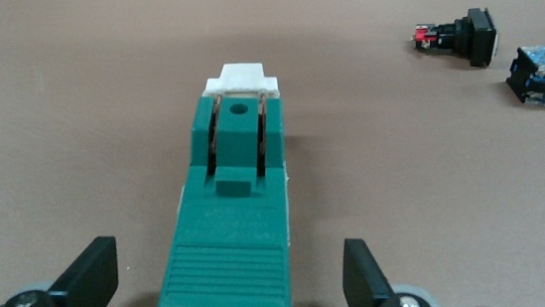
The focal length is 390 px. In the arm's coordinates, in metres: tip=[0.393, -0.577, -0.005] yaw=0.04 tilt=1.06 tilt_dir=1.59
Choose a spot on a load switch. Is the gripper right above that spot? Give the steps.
Load switch: pixel (232, 209)
Where the gripper would land: (230, 260)
Gap right in the picture ≈ 0.002 m
Gap up in the picture ≈ 0.006 m
Picture right, in the arm's axes = (cos(yaw), sin(yaw)) = (cos(0.04), sin(0.04)) = (0.999, 0.040)
Picture up, in the arm's axes = (-sin(yaw), cos(yaw)) = (-0.040, 0.999)
Move = gap right * picture right + gap up * picture up = 0.002 * (0.999, 0.040) + 0.006 * (-0.040, 0.999) = (0.002, 0.006) m
Target = tip + move = (0.393, -0.577) + (0.002, 0.006) = (0.395, -0.571) m
Length of the move = sqrt(0.002^2 + 0.006^2) = 0.006 m
Lined up (within 0.02 m)? 0.006 < 0.02, so yes
